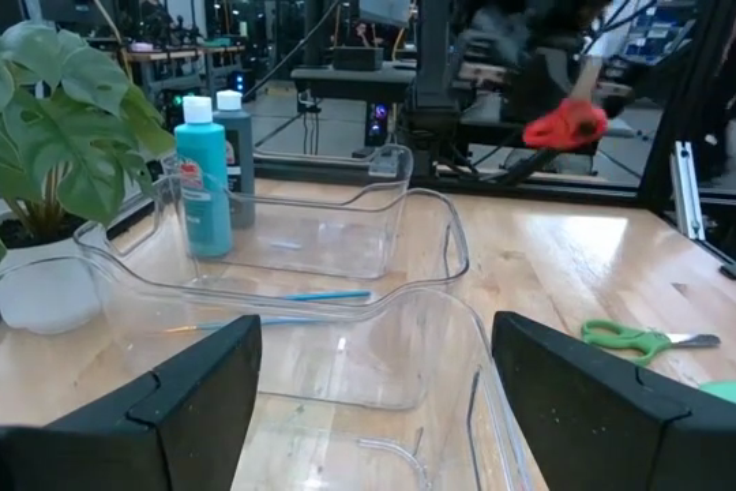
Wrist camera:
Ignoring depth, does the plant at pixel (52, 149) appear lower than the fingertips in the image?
no

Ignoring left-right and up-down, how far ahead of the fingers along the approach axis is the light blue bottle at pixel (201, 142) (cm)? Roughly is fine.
35 centimeters

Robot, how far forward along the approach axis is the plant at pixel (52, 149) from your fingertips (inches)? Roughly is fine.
7 inches

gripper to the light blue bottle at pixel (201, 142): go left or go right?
left

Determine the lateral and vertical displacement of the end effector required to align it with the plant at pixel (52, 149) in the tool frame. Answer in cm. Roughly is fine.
18 centimeters to the left, then 2 centimeters up

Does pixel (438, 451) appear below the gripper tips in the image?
yes

